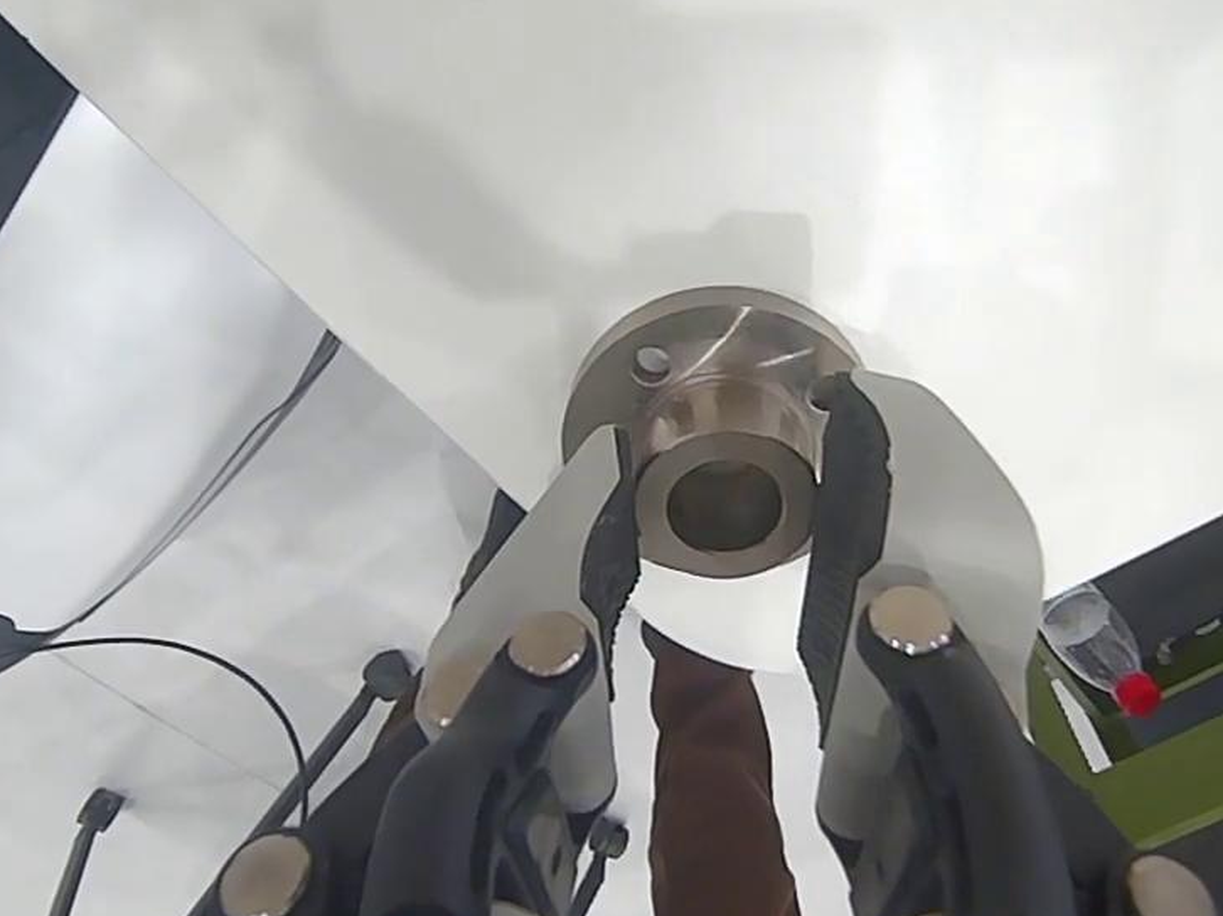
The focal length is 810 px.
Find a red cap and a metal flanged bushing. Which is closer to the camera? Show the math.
Red cap: at (1137, 689), depth ≈ 64.6 cm
Metal flanged bushing: at (710, 374), depth ≈ 12.6 cm
Comparison: 12.6 < 64.6
Closer to the camera: metal flanged bushing
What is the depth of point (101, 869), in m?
1.230
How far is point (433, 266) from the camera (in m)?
0.129
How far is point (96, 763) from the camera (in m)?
1.093
